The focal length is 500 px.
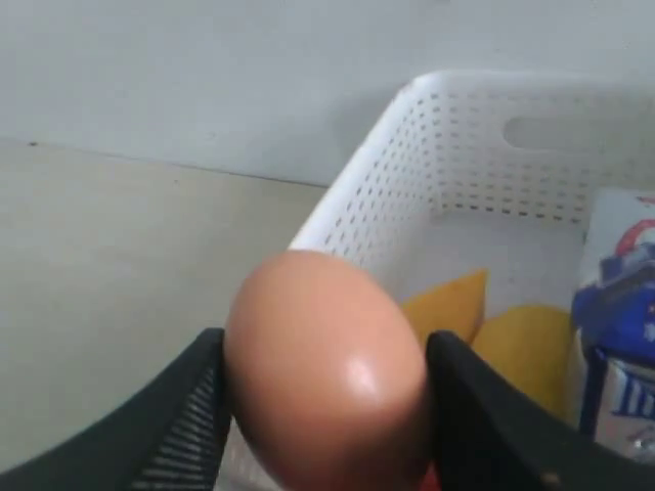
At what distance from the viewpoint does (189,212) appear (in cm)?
36.4

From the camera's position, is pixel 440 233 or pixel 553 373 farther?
pixel 440 233

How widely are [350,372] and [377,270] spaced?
0.506 ft

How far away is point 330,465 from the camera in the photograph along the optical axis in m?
0.092

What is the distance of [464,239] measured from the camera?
287 mm

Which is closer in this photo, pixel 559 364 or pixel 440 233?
pixel 559 364

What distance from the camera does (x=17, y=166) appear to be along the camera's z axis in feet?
1.514

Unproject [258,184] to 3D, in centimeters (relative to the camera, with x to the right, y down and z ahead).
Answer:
(-5.0, -3.1, 37.4)

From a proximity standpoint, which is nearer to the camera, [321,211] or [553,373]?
[553,373]

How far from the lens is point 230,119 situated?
1.160 feet

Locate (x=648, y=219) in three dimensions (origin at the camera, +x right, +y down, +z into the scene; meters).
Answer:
(0.095, -0.002, 0.150)

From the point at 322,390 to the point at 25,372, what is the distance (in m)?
0.254

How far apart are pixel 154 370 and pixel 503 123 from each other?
8.74 inches

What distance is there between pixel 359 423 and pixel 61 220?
0.361 m

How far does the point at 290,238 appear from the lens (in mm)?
322

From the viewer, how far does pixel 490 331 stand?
0.187 meters

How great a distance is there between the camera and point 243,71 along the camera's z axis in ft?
1.053
